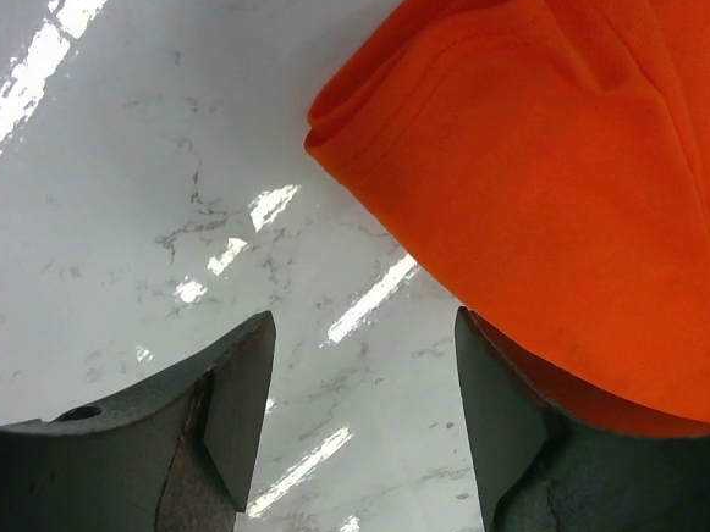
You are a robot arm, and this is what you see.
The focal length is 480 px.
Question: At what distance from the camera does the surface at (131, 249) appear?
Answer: Its depth is about 15.7 cm.

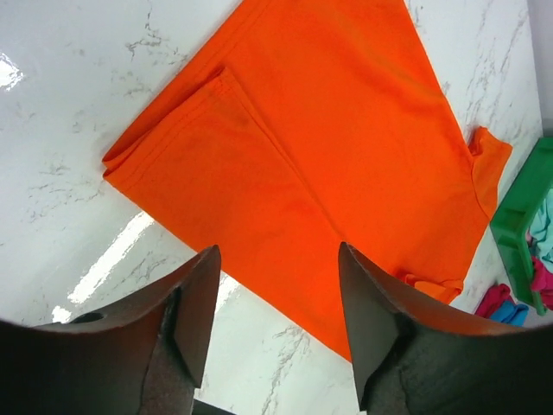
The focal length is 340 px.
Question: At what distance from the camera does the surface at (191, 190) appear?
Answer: Its depth is about 27.0 cm.

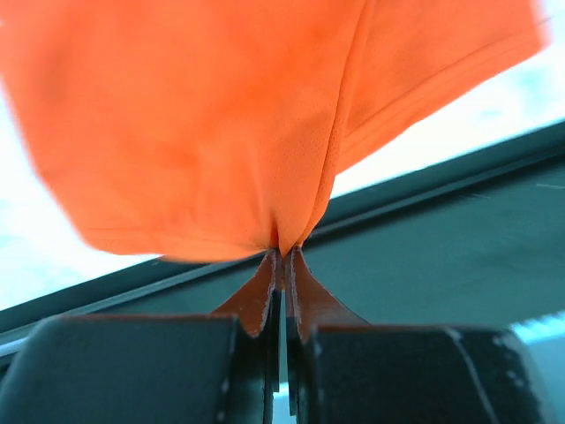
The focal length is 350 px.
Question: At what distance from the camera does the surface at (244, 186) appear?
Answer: Its depth is about 19.0 cm.

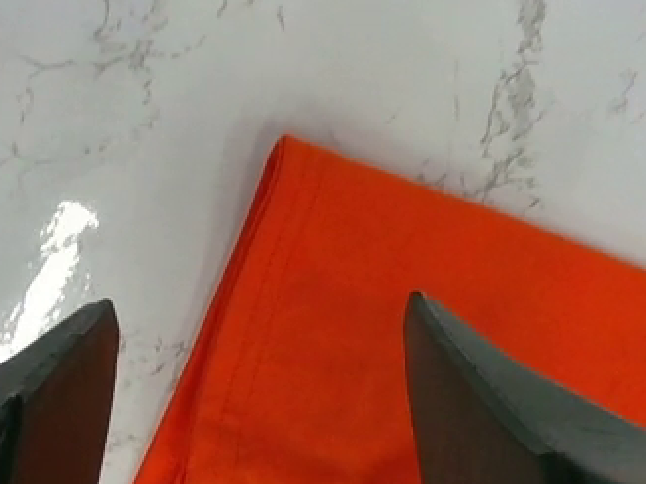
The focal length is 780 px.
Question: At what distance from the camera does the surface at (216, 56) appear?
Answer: Its depth is about 27.5 cm.

